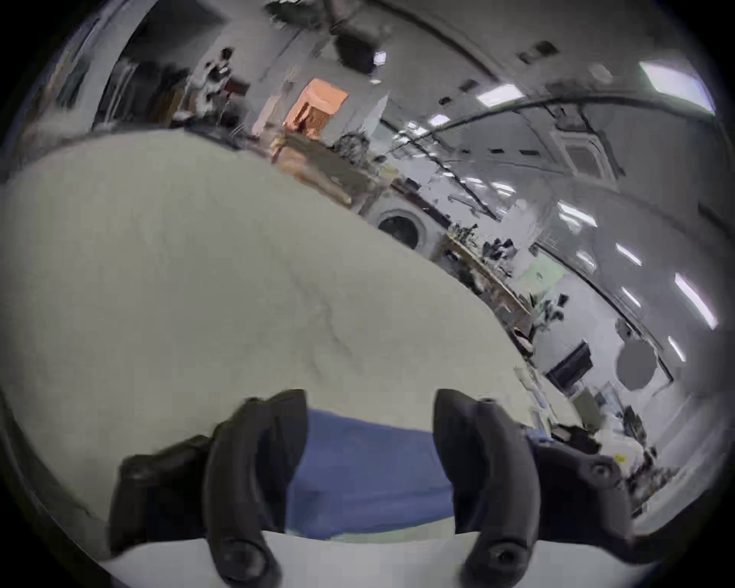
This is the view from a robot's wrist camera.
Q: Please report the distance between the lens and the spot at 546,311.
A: 3.3 m.
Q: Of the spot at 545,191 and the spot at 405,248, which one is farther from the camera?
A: The spot at 545,191.
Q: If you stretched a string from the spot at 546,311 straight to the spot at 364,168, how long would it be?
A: 4.1 m.
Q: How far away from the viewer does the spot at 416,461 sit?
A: 0.2 m.
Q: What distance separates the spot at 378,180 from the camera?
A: 1.5 m.
